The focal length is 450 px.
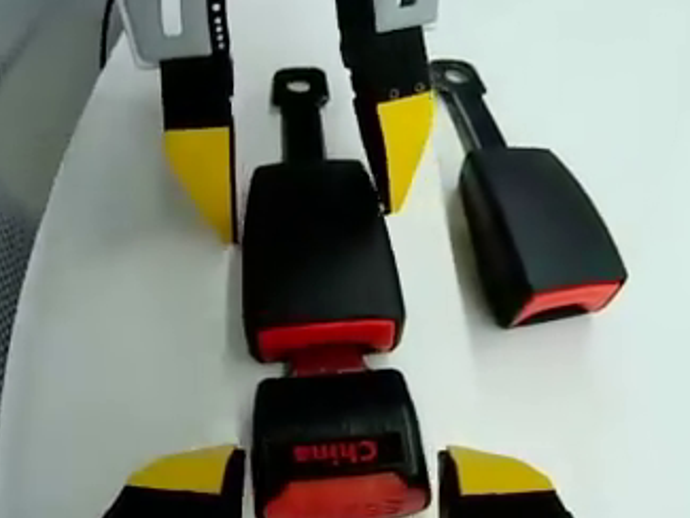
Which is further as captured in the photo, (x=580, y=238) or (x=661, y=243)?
(x=661, y=243)

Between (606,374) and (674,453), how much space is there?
0.054 meters

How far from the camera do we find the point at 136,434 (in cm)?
14.1

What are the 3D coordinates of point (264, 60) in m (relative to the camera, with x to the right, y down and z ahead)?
(-0.046, -0.115, 0.240)

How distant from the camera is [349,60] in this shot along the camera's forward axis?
0.463 ft

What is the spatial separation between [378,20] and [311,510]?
147mm

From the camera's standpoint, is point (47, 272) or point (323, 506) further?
point (47, 272)

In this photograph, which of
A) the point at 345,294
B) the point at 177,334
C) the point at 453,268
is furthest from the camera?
the point at 453,268

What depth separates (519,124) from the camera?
228 mm

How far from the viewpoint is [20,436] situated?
0.133 metres

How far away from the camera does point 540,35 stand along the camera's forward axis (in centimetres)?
28.1

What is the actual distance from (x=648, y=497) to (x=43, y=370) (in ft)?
0.825

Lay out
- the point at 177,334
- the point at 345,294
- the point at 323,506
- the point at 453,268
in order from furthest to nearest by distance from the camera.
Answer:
the point at 453,268, the point at 177,334, the point at 345,294, the point at 323,506

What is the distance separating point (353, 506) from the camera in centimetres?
11.0

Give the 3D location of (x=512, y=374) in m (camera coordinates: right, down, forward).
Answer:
(0.064, 0.045, 0.161)

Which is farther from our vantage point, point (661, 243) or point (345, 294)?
point (661, 243)

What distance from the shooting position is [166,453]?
0.139 meters

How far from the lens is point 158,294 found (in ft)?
0.551

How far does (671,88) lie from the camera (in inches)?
10.73

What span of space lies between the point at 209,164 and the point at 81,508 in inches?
5.25

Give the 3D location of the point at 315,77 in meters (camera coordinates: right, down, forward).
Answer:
(-0.015, -0.096, 0.225)

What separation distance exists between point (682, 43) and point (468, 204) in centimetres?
37.7

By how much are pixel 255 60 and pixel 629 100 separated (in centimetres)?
25.1
